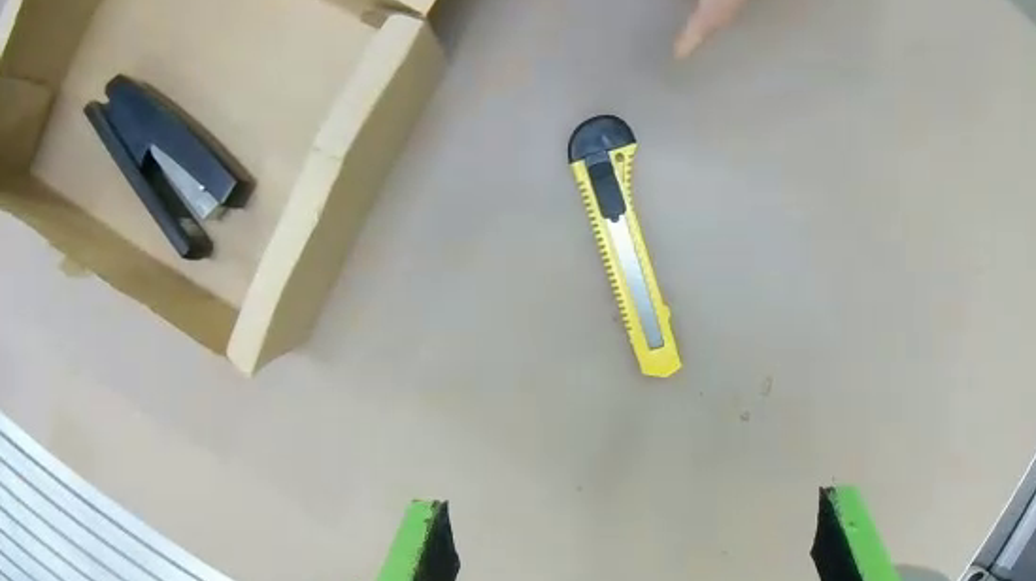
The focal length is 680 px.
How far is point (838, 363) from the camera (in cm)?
39.4
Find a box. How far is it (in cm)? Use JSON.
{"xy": [336, 170], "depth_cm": 27.4}
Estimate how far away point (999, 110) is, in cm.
38.3
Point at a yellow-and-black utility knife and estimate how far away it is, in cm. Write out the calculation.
Location: (623, 246)
Edges: (595, 115), (648, 376)
Size in pixels = √((648 − 595)² + (376 − 115)²) = 266 px
Physical size ≈ 14.6 cm
Distance = focal length × physical size ÷ size in pixels = 680 × 14.6 ÷ 266 = 37.3 cm
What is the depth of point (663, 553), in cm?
40.2
